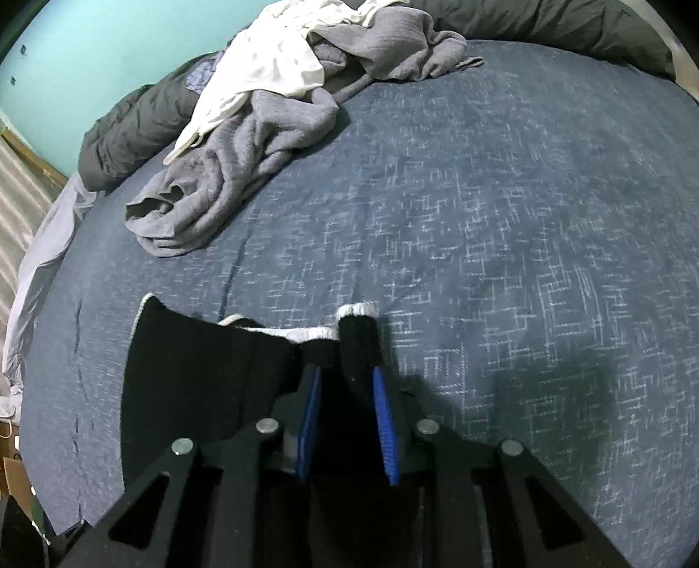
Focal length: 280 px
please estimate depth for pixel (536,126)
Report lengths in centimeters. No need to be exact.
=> 20
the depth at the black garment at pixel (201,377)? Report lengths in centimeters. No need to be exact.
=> 13
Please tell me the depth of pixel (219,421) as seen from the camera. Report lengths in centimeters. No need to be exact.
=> 11
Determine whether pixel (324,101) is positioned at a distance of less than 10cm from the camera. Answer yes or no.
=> no
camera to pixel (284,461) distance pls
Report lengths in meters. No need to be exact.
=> 0.06
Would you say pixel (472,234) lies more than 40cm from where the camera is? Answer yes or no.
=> no
